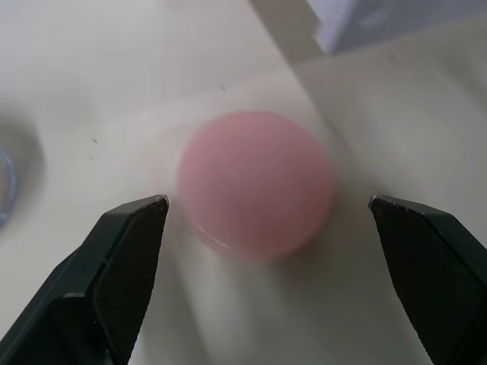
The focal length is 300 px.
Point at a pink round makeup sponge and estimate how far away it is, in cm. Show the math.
Pixel: (256, 180)
Edges: (244, 112), (266, 258)
Apparent span = sqrt((266 - 244)**2 + (258 - 112)**2) = 148 px
Physical span ~ 4.9 cm
Depth = focal length * physical span / apparent span = 300 * 4.9 / 148 = 9.9 cm
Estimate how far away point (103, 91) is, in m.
0.12
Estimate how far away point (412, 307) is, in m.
0.07
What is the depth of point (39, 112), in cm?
11.6
